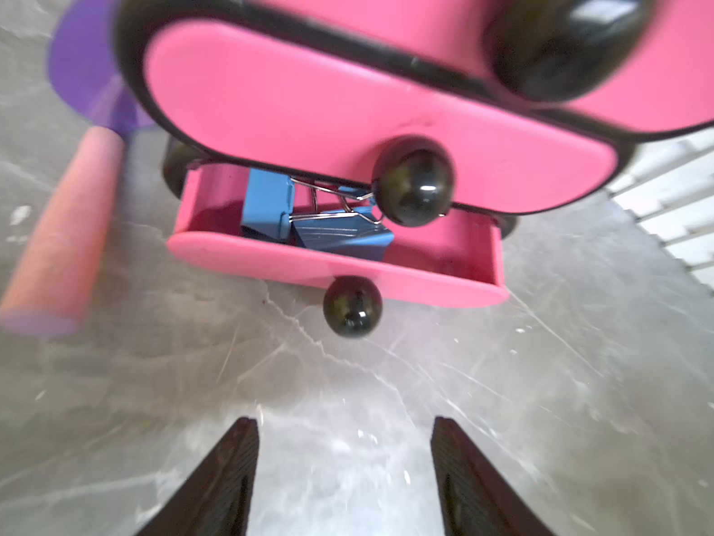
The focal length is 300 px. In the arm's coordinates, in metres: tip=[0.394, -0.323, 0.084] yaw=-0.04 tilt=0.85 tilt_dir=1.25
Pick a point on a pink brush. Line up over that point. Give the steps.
Pink brush: at (47, 297)
Spot straight below the gripper: (297, 411)
Gap right in the picture ≈ -0.105 m
Gap up in the picture ≈ 0.043 m
Picture right, in the arm's axes = (cos(yaw), sin(yaw)) = (cos(-0.04), sin(-0.04)) = (0.999, -0.040)
Picture up, in the arm's axes = (-sin(yaw), cos(yaw)) = (0.040, 0.999)
Move = gap right × picture right + gap up × picture up = -0.105 × (0.999, -0.040) + 0.043 × (0.040, 0.999) = (-0.103, 0.047) m
Target = tip + move = (0.394, -0.323) + (-0.103, 0.047) = (0.291, -0.276) m
Length of the move = √((-0.103)² + 0.047²) = 0.113 m
Lined up before moving (within 0.02 m)? 0.113 ≥ 0.02, so no
